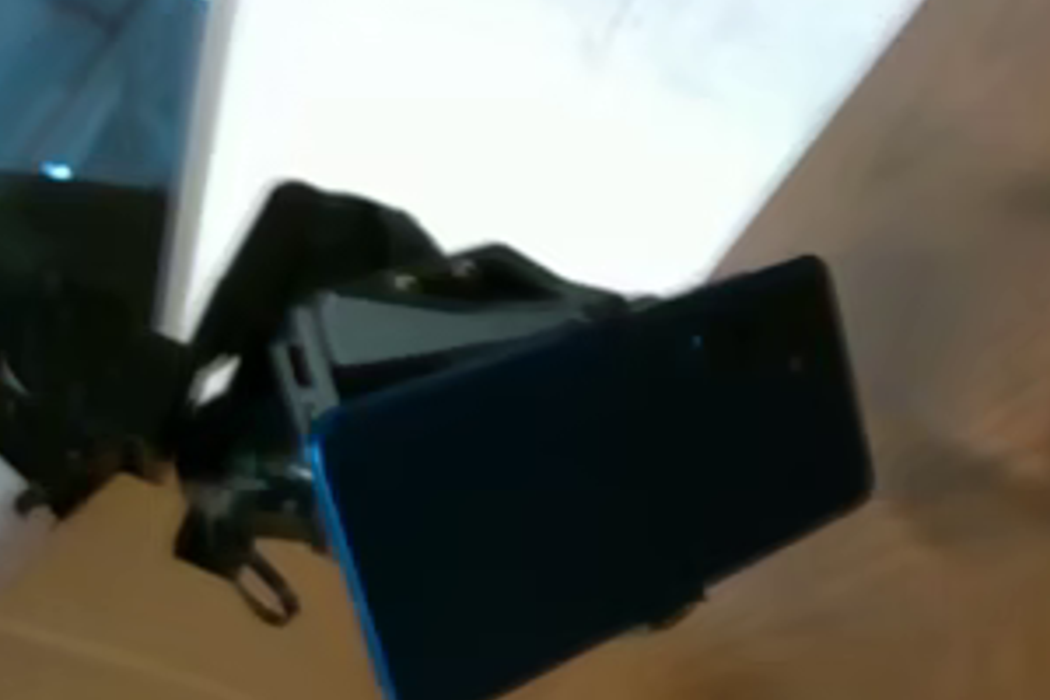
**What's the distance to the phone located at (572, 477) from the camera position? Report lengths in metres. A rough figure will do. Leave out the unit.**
0.27

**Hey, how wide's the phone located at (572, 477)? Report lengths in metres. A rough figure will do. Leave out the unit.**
0.08

